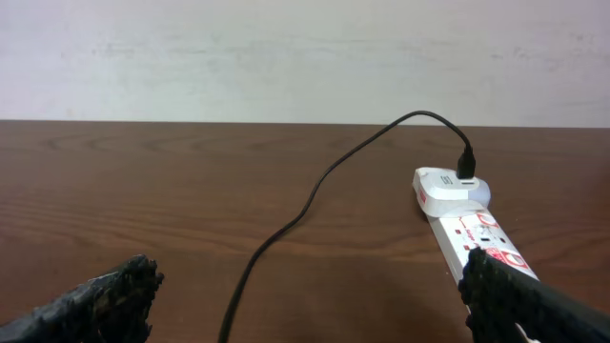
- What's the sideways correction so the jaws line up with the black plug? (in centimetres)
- right 17.5 cm
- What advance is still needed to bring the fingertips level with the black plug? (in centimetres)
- approximately 23.2 cm
